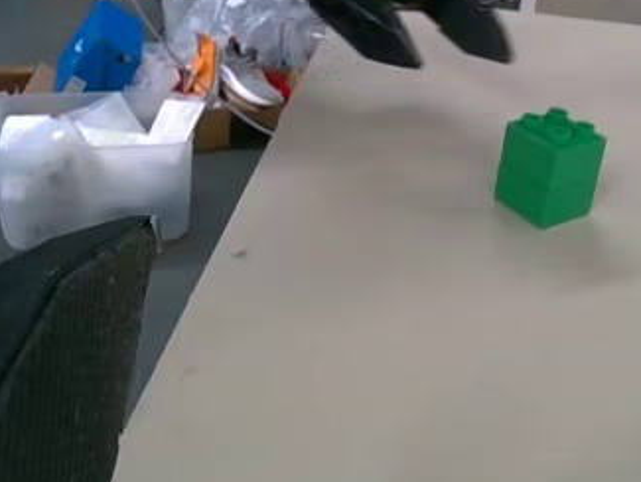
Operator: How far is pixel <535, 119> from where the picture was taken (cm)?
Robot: 32.9 centimeters.
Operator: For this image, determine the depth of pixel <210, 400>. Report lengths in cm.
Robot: 24.5 centimeters.
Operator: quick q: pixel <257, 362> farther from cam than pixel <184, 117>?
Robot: No.
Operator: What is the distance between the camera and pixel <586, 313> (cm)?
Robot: 28.8 centimeters.
